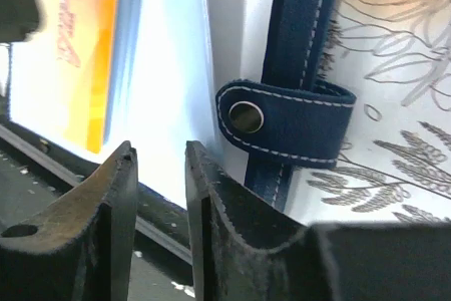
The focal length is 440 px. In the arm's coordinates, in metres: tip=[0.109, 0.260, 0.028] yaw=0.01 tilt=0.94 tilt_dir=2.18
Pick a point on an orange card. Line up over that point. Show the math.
Orange card: pixel (80, 33)
Spot straight below the gripper: (179, 145)
Offset right in the image ≈ -0.050 m
Offset up in the image ≈ 0.040 m
Image right, in the arm's axes = (cos(yaw), sin(yaw)) = (cos(0.01), sin(0.01)) = (1.000, 0.010)
Image up, in the arm's axes = (-sin(yaw), cos(yaw)) = (-0.010, 1.000)
Move = offset right × image right + offset up × image up = -0.050 × (1.000, 0.010) + 0.040 × (-0.010, 1.000) = (-0.050, 0.040) m
New position = tip + move = (0.109, 0.260) + (-0.050, 0.040) = (0.059, 0.300) m
Length of the move = √((-0.050)² + 0.040²) = 0.064 m
Lined up already (within 0.02 m)? 0.064 ≥ 0.02, so no
